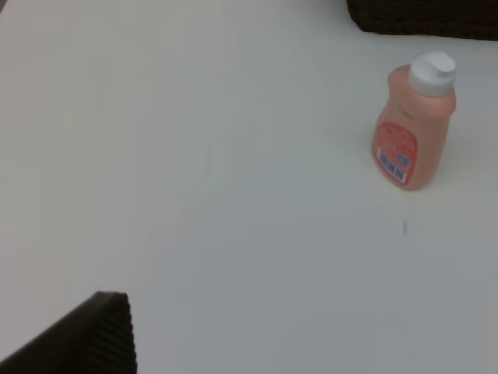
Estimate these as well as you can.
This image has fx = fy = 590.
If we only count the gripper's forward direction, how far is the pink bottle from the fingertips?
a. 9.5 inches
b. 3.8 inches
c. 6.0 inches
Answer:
a. 9.5 inches
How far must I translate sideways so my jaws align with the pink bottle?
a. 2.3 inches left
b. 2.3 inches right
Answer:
b. 2.3 inches right
